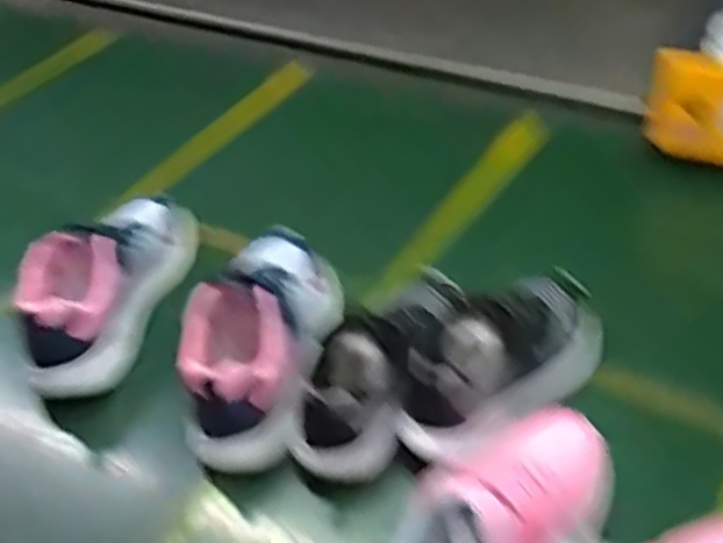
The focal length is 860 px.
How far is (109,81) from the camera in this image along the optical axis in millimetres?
1234

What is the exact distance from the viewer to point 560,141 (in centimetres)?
98.5

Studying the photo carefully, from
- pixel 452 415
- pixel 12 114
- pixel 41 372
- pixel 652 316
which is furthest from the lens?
pixel 12 114

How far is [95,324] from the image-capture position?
0.755 m

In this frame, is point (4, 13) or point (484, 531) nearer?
point (484, 531)

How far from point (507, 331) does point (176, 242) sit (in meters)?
0.390

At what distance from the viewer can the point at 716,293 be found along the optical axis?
888 millimetres

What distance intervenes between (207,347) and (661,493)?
0.381m

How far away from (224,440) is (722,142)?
0.589 m

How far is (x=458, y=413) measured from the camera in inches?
26.09

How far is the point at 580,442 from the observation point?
0.651 m

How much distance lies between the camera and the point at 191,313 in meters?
0.717

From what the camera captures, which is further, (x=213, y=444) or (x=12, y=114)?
(x=12, y=114)

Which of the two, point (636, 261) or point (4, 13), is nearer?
point (636, 261)

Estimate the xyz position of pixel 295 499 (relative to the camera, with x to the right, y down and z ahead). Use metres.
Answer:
(-0.053, 0.185, 0.706)

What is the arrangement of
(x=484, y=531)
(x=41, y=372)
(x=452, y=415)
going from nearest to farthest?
(x=484, y=531) → (x=452, y=415) → (x=41, y=372)

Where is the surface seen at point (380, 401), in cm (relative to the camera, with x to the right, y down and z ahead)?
(1.5, 10.3, 68.7)

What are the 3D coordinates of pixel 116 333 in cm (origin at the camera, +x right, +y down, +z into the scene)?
(-22.4, 5.6, 79.2)

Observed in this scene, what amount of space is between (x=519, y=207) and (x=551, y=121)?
5.07 inches

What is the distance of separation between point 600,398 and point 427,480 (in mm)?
230

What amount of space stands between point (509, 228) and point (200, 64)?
569mm

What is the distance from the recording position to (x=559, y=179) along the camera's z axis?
0.961 metres

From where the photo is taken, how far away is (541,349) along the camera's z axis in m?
0.704
